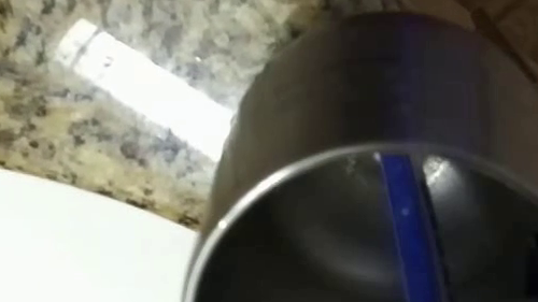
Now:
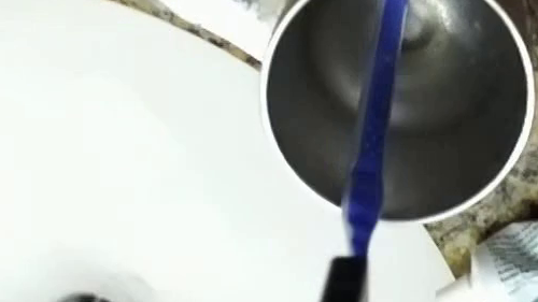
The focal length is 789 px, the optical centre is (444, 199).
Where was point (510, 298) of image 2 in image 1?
out of view
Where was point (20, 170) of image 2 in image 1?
out of view
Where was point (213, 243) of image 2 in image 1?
out of view
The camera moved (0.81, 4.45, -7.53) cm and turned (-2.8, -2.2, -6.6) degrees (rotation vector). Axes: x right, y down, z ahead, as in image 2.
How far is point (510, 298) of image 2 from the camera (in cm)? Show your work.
Same point in image 1: out of view, so can't triangulate
Depth ≈ 35.4 cm
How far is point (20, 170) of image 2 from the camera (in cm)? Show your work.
Same point in image 1: out of view, so can't triangulate
Depth ≈ 49.7 cm
